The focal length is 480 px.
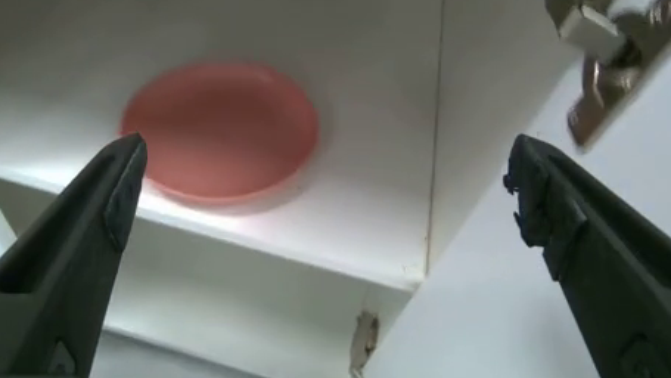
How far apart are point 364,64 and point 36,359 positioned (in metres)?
0.430

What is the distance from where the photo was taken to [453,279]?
0.306 m

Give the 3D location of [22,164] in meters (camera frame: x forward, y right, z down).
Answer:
(0.356, -0.247, -0.019)

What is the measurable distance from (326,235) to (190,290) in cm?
30.5

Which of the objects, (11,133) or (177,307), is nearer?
(11,133)

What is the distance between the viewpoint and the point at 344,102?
1.416 ft

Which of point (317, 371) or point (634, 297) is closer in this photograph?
point (634, 297)

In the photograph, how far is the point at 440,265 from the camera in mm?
329

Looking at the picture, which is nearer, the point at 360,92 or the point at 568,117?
the point at 568,117

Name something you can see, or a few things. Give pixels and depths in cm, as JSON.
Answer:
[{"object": "red plate", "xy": [221, 130], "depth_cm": 38.0}, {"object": "shelf", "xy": [331, 214], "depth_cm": 36.6}]

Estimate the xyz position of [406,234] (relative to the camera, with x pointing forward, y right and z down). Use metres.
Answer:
(0.363, 0.052, 0.033)

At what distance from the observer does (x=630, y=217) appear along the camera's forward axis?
92mm

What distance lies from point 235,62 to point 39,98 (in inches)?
6.83

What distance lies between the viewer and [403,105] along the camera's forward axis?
1.433ft

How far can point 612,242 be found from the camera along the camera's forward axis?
87 millimetres

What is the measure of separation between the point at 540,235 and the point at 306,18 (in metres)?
0.434

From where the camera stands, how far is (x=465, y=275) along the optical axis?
0.290 meters

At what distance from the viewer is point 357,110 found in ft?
1.402
